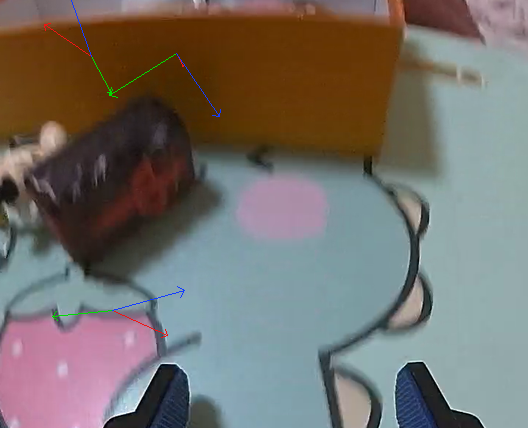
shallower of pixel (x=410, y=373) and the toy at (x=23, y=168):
Pixel (x=410, y=373).
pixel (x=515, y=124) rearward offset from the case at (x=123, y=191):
6 cm.
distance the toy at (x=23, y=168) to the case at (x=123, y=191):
4 cm.
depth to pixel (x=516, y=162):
19 cm.
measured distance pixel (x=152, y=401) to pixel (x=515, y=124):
21 cm.
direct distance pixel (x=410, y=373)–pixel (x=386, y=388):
3 cm.
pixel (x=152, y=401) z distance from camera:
9 cm.
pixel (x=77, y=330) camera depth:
14 cm.
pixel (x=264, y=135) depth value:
19 cm.
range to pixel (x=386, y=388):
13 cm.
